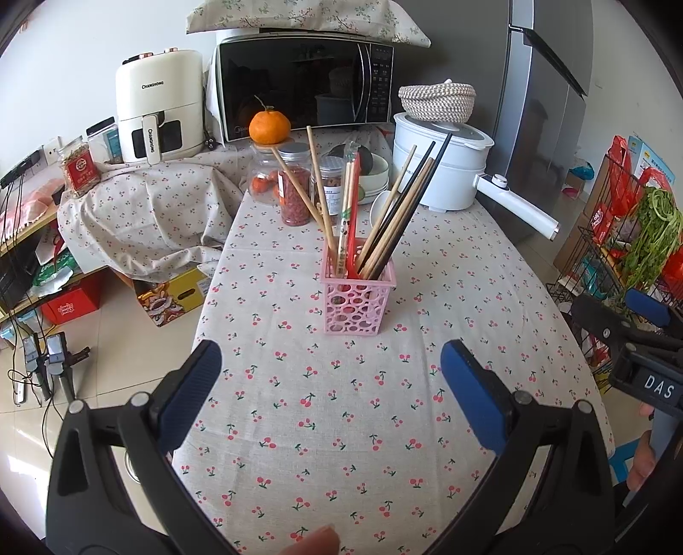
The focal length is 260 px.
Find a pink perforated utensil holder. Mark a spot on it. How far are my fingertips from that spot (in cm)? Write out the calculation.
Where the fingertips would meet: pixel (329, 336), depth ≈ 13.1 cm
Pink perforated utensil holder: pixel (358, 304), depth ≈ 28.2 cm
Ahead = object depth - fingertip depth = 28.2 - 13.1 = 15.1 cm
Right of the fingertips ≈ 3.1 cm
Down from the fingertips ≈ 0.4 cm
Distance = √(ahead² + right² + down²) = √(15.1² + 3.1² + 0.4²) = 15.4 cm
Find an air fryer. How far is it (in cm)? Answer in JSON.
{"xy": [159, 105], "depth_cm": 41.2}
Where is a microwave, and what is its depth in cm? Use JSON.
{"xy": [302, 89], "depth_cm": 50.8}
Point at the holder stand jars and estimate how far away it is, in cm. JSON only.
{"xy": [293, 208], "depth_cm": 45.6}
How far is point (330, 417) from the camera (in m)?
0.245
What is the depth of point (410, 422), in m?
0.237
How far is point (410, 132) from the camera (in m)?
0.458
